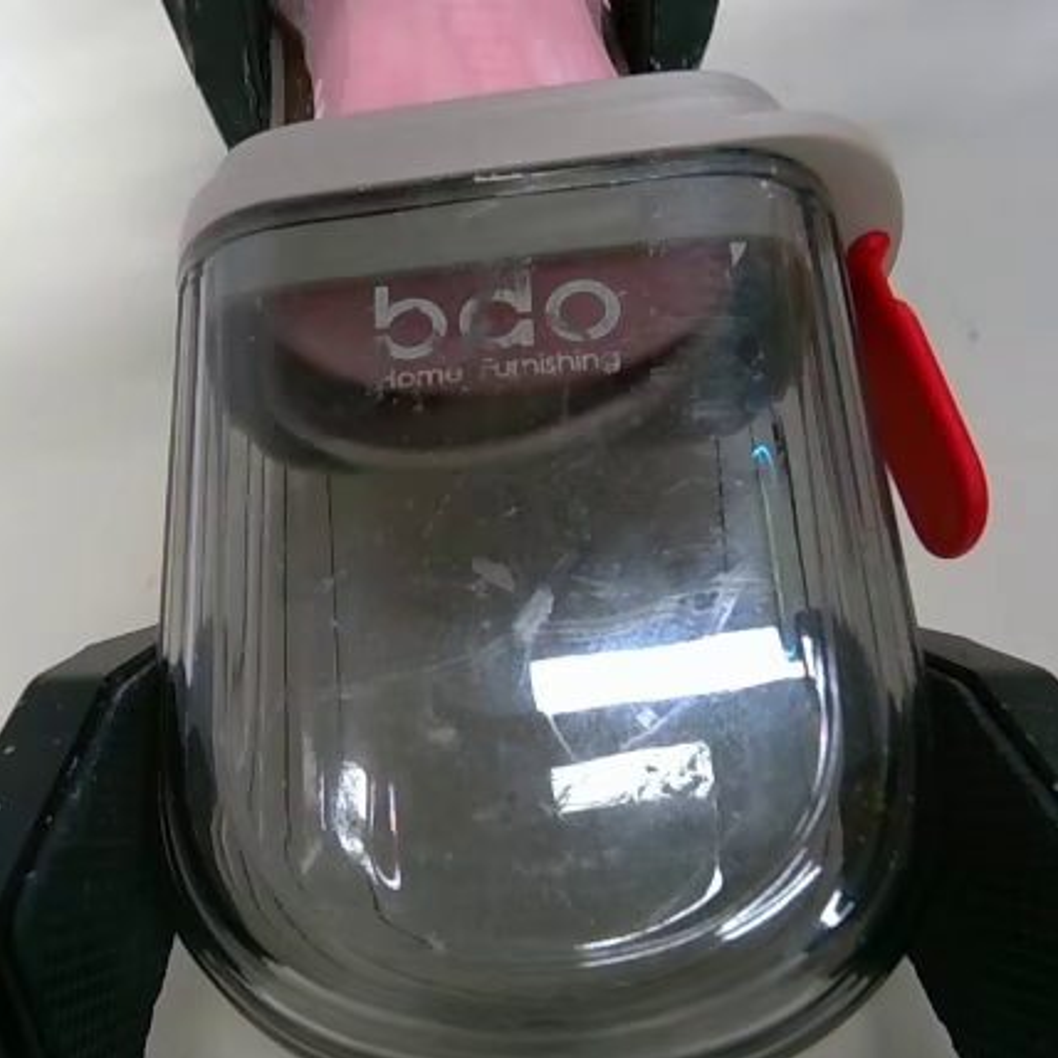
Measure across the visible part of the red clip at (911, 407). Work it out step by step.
Actual size ≈ 3.1 cm
Opposite edges: (850, 254), (968, 547)
Apparent size = √((968 − 850)² + (547 − 254)²) = 316 px
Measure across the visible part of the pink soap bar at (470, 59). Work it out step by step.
Actual size ≈ 3.5 cm
Opposite edges: (307, 59), (609, 59)
Apparent size = 609 − 307 = 302 px
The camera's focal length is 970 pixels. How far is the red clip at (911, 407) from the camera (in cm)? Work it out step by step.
Depth = focal length × actual size ÷ apparent size = 970 × 3.1 ÷ 316 = 9.5 cm
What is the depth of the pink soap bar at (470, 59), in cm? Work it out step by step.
Depth = focal length × actual size ÷ apparent size = 970 × 3.5 ÷ 302 = 11.2 cm
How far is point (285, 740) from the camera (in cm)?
8.0
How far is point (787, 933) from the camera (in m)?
0.073
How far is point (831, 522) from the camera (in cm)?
8.2
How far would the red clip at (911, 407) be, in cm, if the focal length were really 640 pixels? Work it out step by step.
Depth = focal length × actual size ÷ apparent size = 640 × 3.1 ÷ 316 = 6.3 cm
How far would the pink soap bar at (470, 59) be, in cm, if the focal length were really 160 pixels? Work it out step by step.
Depth = focal length × actual size ÷ apparent size = 160 × 3.5 ÷ 302 = 1.9 cm
